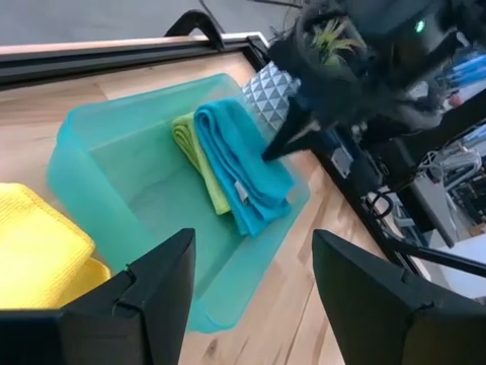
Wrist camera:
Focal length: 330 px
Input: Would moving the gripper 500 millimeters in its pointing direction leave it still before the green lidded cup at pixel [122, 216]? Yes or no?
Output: not in the image
Input: Is the tray at pixel [136, 167] positioned to the left or right of the gripper in this frame?
Output: left
